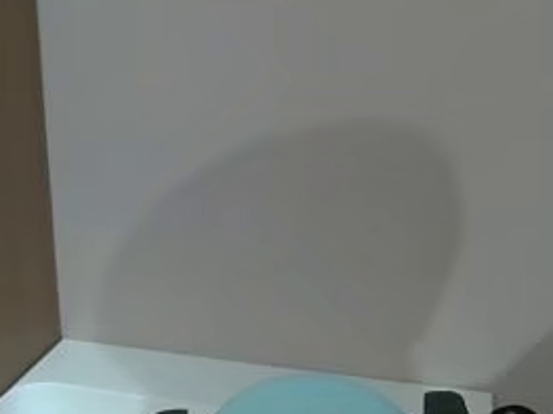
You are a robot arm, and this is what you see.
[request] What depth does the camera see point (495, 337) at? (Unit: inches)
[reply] About 33.4 inches.
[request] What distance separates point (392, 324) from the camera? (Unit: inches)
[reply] About 34.3 inches.
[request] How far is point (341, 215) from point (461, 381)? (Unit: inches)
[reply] About 8.6 inches.
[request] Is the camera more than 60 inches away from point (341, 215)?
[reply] No.
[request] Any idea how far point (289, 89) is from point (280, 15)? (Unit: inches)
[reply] About 2.9 inches.
